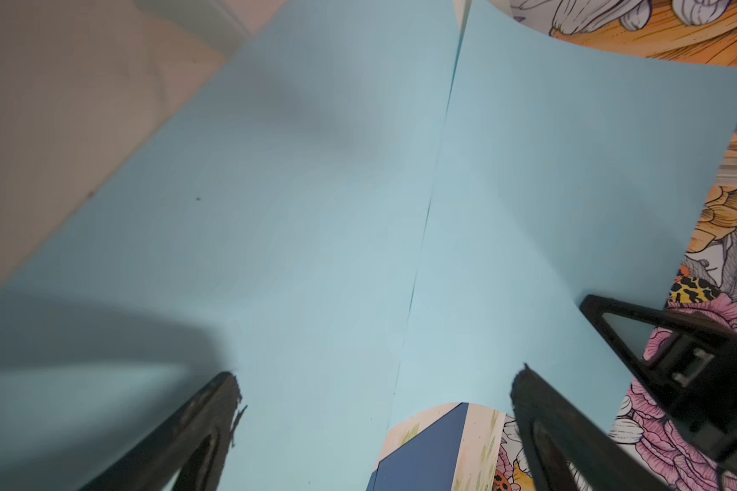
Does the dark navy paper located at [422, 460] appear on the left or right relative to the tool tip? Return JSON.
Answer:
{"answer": "right"}
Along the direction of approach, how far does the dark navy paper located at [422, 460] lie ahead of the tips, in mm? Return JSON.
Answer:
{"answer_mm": 83}
